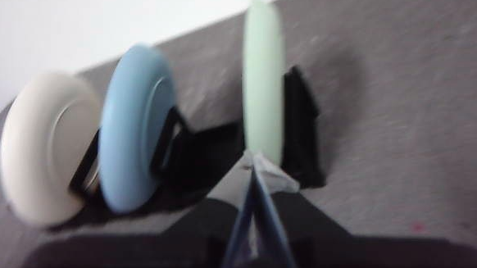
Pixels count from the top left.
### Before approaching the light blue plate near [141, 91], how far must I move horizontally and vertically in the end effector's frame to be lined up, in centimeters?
Left 11 centimeters and down 6 centimeters.

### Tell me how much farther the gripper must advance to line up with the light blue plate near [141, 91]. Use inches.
About 9 inches.

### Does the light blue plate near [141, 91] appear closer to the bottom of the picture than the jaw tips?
No.

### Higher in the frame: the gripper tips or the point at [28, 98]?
The point at [28, 98].

